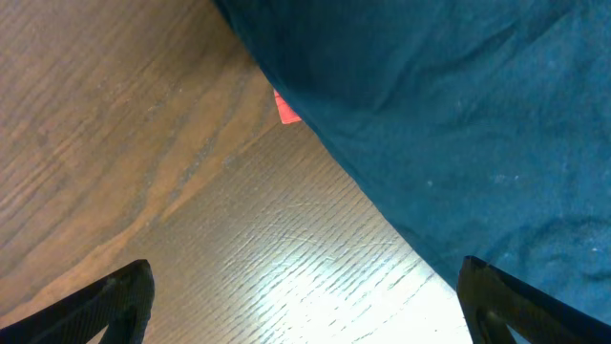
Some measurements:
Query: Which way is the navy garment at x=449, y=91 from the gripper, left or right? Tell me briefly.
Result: Right, judging by the image.
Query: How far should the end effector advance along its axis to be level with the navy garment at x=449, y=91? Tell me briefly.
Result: That'd be 5.3 inches.
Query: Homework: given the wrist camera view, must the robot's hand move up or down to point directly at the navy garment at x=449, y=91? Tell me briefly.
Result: Looks like up.
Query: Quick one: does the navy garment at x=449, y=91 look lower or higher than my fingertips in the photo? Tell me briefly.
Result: The navy garment at x=449, y=91 is higher in the photo.
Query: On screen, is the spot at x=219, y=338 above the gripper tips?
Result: No.
